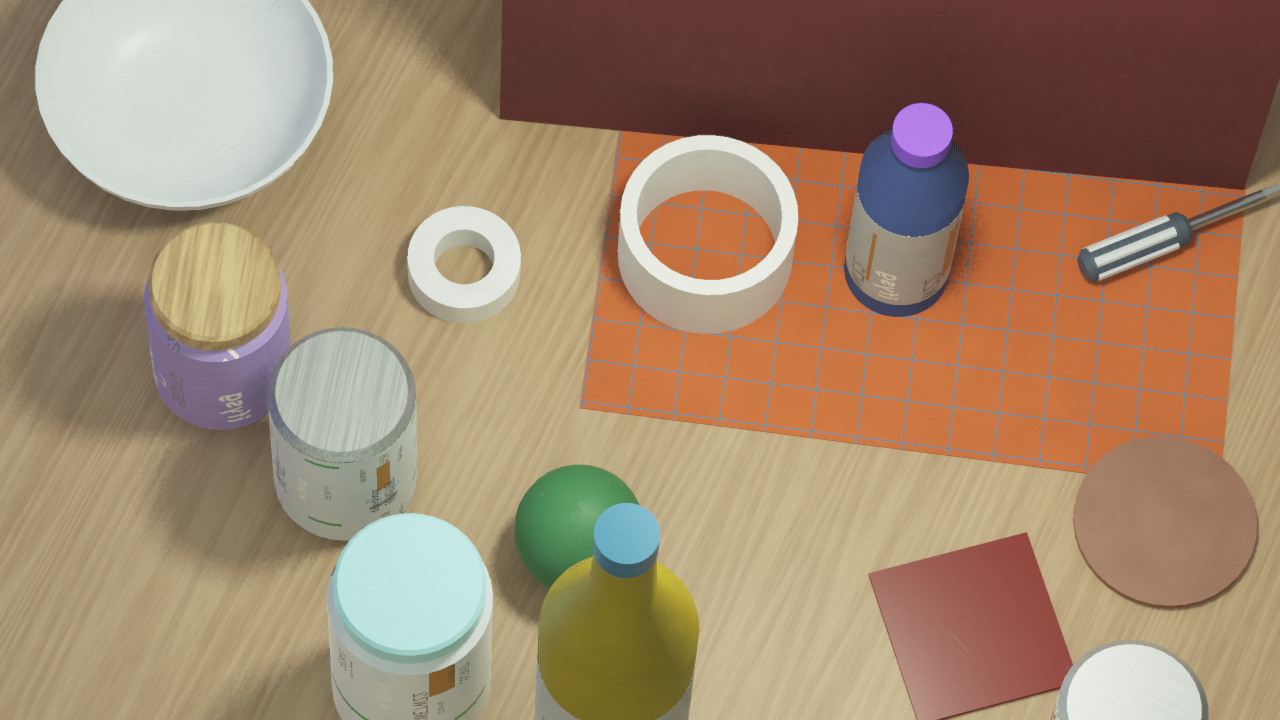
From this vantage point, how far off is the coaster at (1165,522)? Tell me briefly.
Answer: About 8.6 feet from the camera.
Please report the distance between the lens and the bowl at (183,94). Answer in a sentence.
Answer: It's 8.9 feet away.
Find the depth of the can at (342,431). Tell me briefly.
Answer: 8.3 feet or so.
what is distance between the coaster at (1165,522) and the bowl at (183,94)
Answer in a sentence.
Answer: That's roughly 1.9 feet.
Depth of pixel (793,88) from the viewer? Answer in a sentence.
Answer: It's about 8.7 feet away.
